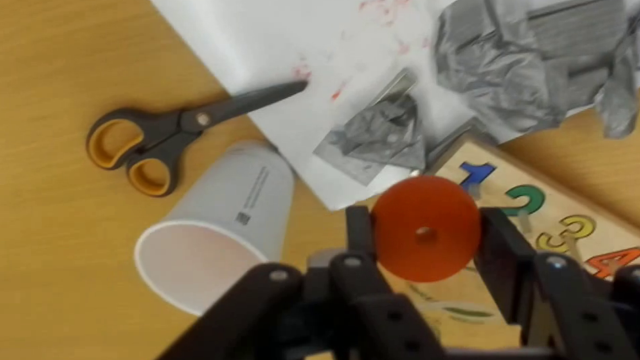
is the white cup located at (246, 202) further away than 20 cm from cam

yes

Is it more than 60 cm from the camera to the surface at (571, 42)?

no

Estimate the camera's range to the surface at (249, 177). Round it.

33 cm

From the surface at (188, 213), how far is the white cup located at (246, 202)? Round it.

4 cm

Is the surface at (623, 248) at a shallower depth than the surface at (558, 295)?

no

